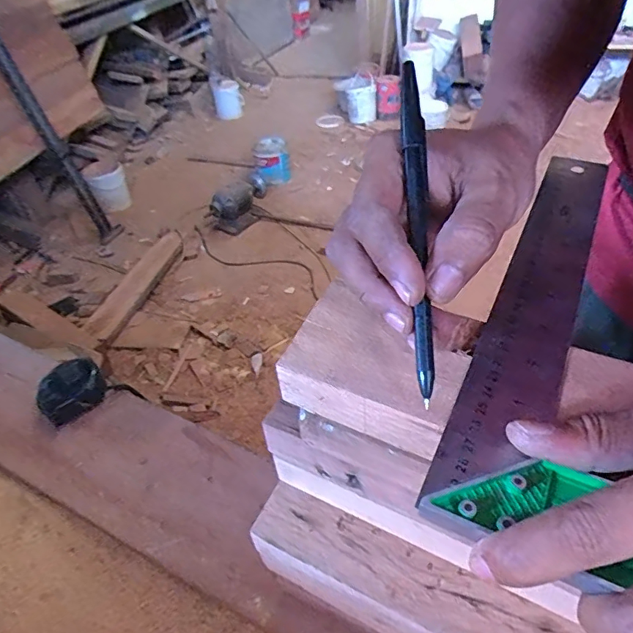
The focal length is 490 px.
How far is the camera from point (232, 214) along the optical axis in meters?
2.434

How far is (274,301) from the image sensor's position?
6.337ft

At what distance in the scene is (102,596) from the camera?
42.6 cm

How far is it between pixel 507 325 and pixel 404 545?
0.154 metres

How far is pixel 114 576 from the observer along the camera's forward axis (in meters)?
0.432

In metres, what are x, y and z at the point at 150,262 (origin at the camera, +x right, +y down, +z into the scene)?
(-0.716, -0.232, 2.099)

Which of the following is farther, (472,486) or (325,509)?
(325,509)

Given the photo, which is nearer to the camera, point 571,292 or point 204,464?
point 571,292

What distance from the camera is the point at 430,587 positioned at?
0.285 metres

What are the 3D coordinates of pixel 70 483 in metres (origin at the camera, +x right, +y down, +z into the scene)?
(-0.233, 0.158, 0.462)

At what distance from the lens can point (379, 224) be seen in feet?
0.657

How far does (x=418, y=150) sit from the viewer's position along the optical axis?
0.211m

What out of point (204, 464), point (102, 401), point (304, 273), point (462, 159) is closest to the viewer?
point (462, 159)

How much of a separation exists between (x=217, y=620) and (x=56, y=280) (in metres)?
2.104

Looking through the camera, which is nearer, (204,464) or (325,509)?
(325,509)

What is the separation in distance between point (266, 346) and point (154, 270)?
699 millimetres

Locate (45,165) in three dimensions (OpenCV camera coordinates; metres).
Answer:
(-1.393, -0.776, 2.495)

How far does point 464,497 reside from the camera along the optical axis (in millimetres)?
184

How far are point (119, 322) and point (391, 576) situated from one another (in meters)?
1.612

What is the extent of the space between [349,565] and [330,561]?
0.011 metres

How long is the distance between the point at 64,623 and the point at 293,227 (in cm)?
216.1

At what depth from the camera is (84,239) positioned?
245.7 centimetres

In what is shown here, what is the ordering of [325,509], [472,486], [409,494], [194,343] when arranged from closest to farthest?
[472,486], [409,494], [325,509], [194,343]
